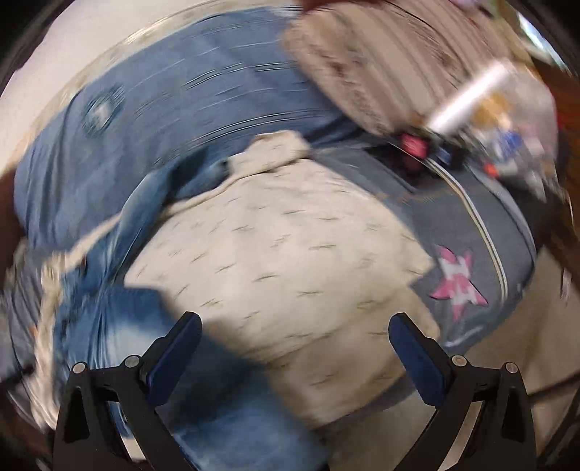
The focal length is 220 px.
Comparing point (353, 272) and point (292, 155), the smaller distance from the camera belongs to point (353, 272).
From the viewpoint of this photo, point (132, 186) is 427 mm away.
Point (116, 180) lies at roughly 411 mm from the camera.
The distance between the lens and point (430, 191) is 290 mm.
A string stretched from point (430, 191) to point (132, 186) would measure 614 mm.
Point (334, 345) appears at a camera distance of 187 mm.
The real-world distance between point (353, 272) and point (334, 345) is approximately 78 mm.
